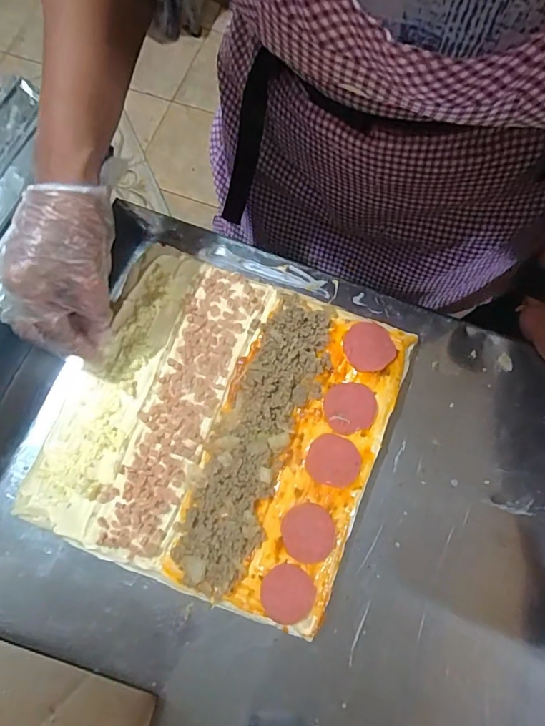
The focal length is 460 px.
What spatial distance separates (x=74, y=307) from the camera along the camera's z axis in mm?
330

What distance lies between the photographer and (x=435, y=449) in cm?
38.4

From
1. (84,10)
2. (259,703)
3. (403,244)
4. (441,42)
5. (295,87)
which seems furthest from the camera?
(403,244)

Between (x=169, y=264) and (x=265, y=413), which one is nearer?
(x=265, y=413)

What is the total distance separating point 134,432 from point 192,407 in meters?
0.05

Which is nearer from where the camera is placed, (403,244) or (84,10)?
(84,10)

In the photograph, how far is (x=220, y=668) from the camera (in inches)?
13.92

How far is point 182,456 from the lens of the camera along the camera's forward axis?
373 millimetres

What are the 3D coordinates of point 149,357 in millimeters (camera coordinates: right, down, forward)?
(-102, -4, 390)

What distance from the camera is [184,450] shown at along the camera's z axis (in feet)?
1.22

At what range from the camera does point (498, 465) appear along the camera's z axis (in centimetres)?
37.8

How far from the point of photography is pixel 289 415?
372 millimetres

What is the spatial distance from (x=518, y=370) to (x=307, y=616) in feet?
0.87

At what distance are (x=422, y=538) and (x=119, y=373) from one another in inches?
11.12

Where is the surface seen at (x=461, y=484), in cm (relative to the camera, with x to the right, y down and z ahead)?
(15.7, 10.1, 37.8)

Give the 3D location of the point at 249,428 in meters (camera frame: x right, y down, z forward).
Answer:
(-0.018, 0.053, 0.370)

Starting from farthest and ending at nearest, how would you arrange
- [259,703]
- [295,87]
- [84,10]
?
[295,87] → [259,703] → [84,10]

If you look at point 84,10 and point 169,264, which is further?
point 169,264

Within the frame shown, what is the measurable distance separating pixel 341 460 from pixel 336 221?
0.28 m

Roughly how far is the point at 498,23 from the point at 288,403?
0.26m

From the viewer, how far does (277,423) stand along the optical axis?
0.37 meters

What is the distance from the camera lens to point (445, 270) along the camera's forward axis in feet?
1.69

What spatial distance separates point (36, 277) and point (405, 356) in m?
0.28
